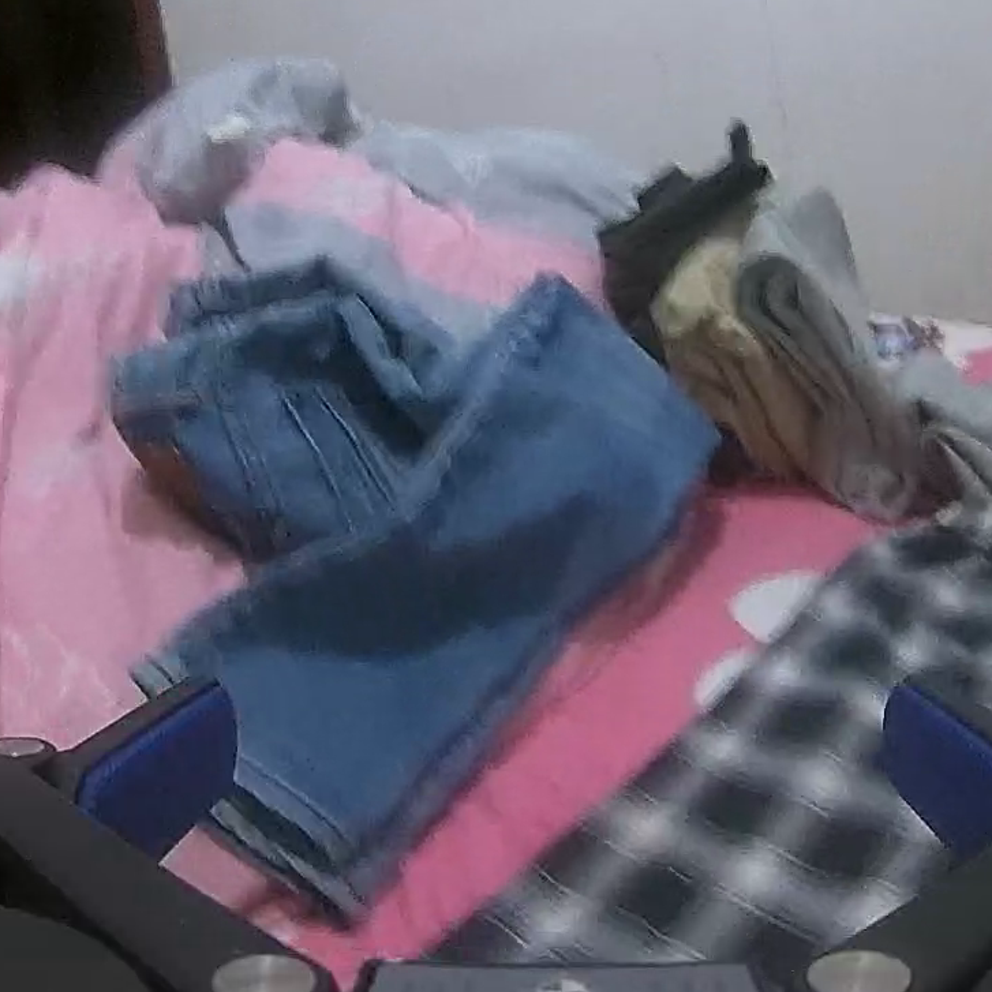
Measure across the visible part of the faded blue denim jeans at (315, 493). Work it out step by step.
Real span ≈ 26.9 cm
Edge pixels: (142, 353), (538, 675)
Apparent span = √((538 - 142)² + (675 - 353)²) = 510 px
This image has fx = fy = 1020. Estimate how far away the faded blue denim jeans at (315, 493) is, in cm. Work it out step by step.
Distance = focal length × real span / apparent span = 1020 × 26.9 / 510 = 53.8 cm
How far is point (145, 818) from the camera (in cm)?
10.2
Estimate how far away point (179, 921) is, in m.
0.062
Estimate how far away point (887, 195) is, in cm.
168.0
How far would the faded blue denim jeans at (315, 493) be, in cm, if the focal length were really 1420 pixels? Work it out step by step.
Distance = focal length × real span / apparent span = 1420 × 26.9 / 510 = 74.9 cm
